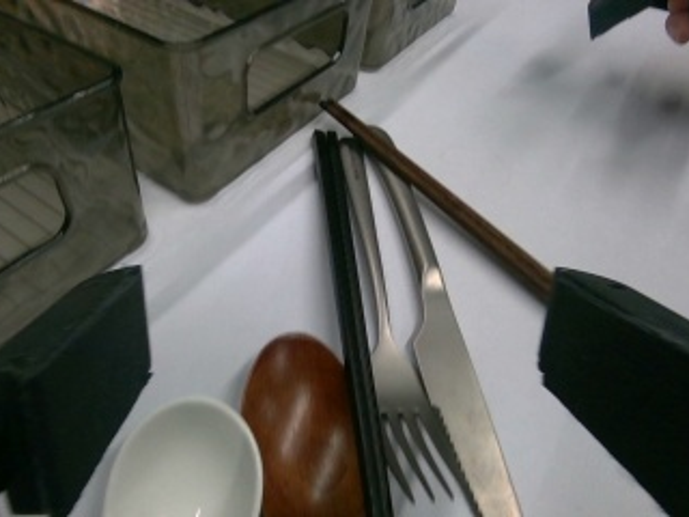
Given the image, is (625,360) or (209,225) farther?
(209,225)

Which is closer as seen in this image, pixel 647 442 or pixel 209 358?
pixel 647 442

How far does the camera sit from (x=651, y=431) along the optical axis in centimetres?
7.1

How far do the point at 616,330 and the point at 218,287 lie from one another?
150 millimetres

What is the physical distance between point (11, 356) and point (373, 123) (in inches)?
9.96

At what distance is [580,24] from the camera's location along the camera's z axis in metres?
0.42

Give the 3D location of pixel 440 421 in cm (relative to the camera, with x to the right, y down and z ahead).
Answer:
(3.3, 5.7, 16.7)

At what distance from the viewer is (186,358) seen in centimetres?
16.9

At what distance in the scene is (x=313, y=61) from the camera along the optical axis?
12.42 inches

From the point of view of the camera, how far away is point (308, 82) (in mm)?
246

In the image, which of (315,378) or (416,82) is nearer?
(315,378)

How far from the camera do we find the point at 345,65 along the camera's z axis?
0.897 ft

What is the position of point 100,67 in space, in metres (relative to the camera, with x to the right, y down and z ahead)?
(-0.081, -0.064, 0.148)

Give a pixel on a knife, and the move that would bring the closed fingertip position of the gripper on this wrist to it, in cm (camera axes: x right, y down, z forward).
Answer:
[451, 373], offset (4.0, 3.6, 6.6)

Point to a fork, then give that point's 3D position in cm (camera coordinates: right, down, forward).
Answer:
[386,356], at (1.6, 3.7, 18.0)

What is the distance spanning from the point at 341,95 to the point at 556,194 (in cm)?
13.8

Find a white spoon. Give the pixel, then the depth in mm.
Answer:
(184,466), 133 mm

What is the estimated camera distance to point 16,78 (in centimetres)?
18.4

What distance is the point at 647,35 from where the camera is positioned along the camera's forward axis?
0.42m

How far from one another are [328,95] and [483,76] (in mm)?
130

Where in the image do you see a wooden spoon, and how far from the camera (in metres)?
(306,431), 0.144 metres
